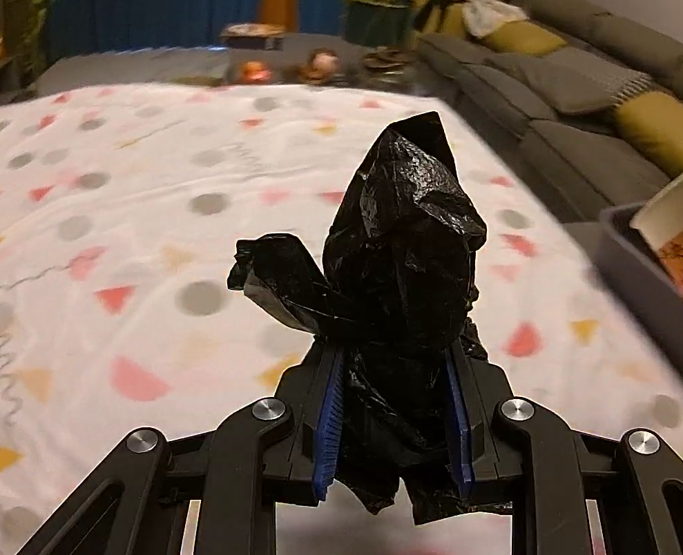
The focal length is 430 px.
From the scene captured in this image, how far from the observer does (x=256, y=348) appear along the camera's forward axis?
24.5 cm

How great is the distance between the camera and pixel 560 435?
0.216 feet

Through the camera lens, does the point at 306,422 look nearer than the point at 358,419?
Yes

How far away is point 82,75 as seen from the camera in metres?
2.19

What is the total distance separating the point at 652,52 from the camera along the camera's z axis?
1430 mm

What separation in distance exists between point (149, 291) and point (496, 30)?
2605 millimetres

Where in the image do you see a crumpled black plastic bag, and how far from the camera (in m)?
[399, 259], 0.088 m

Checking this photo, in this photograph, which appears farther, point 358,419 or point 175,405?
point 175,405

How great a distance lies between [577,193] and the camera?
4.014 ft

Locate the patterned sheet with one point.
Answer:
(55, 217)

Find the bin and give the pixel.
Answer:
(624,238)

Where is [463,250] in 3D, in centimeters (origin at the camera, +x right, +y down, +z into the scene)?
(2.5, -0.5, 8.4)

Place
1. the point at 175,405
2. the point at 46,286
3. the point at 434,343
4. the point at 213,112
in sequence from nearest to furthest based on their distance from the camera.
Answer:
the point at 434,343
the point at 175,405
the point at 46,286
the point at 213,112

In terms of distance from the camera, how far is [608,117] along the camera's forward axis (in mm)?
1501

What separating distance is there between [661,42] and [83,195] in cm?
236.6

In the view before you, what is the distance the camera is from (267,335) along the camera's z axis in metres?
0.25

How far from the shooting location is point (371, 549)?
0.550ft

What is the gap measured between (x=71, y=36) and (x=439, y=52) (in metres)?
2.73

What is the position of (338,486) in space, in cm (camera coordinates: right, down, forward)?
(-0.4, 10.3, 19.0)

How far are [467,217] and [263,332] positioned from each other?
0.618ft
